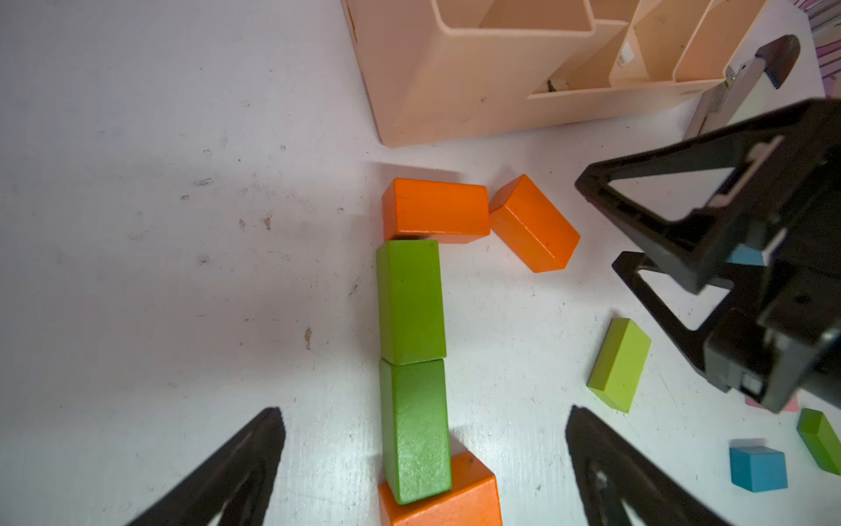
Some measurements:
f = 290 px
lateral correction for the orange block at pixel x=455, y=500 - right 0.7 inches
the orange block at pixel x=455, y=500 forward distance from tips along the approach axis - 0.7 inches
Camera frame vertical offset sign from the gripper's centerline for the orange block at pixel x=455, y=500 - down
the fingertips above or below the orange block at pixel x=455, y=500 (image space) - above
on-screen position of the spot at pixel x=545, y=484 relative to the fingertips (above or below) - below
